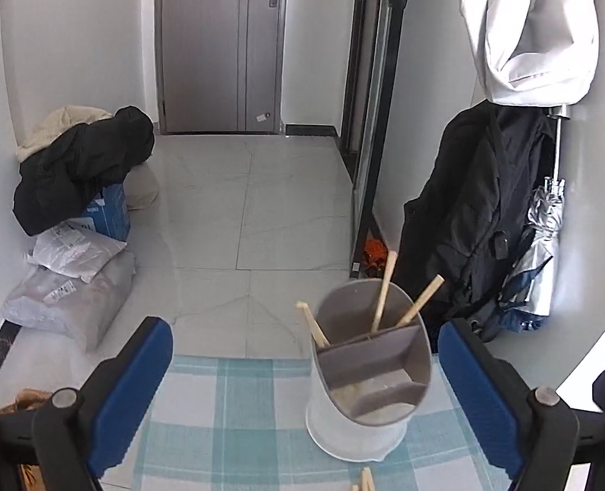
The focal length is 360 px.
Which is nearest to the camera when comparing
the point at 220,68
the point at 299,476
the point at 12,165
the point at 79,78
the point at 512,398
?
the point at 512,398

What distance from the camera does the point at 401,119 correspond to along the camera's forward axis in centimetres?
107.3

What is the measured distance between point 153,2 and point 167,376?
89.45 inches

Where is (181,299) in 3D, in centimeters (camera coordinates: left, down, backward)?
(38.4, 17.4, -108.6)

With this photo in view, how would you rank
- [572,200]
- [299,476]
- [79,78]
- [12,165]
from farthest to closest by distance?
1. [79,78]
2. [12,165]
3. [572,200]
4. [299,476]

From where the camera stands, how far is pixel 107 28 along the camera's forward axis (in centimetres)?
136.9

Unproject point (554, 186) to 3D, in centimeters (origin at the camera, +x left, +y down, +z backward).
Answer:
(-35.0, -7.8, -40.4)

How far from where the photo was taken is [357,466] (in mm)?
334

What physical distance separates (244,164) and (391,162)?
99.9cm

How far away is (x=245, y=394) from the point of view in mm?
403

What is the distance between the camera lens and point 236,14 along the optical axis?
74.06 inches

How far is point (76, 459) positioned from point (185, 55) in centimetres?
245.2

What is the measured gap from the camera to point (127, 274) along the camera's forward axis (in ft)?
3.51

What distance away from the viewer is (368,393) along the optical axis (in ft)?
0.96

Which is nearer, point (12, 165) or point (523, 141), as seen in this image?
point (523, 141)

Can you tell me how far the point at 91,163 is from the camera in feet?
2.92

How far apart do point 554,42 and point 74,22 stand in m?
1.63

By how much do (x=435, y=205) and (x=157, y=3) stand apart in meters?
2.18

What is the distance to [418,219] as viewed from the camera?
678 mm

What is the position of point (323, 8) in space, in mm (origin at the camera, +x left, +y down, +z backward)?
(-132, -1474, -1879)

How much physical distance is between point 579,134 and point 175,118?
239.8 cm

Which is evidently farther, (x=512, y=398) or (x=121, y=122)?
(x=121, y=122)

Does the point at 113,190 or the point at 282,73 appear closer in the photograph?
the point at 113,190
